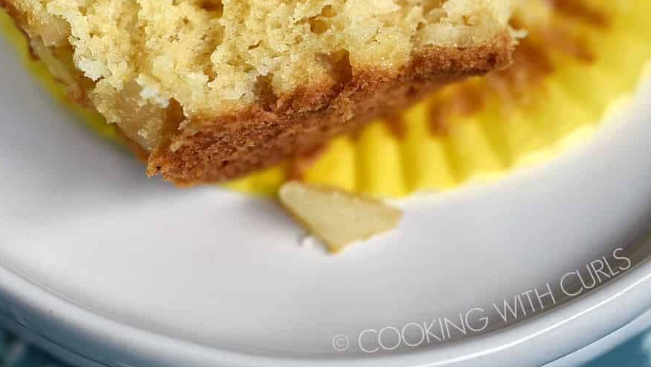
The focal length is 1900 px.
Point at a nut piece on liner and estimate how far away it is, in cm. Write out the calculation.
Pixel: (338, 213)
Opposite edges: (278, 200), (394, 227)
Span in pixels = √((394 − 278)² + (227 − 200)²) = 119 px
Physical span ≈ 1.5 cm
Distance = focal length × physical span ÷ span in pixels = 1900 × 1.5 ÷ 119 = 23.9 cm
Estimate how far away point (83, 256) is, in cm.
23.4
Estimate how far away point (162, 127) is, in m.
0.220
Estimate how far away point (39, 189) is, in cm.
24.2
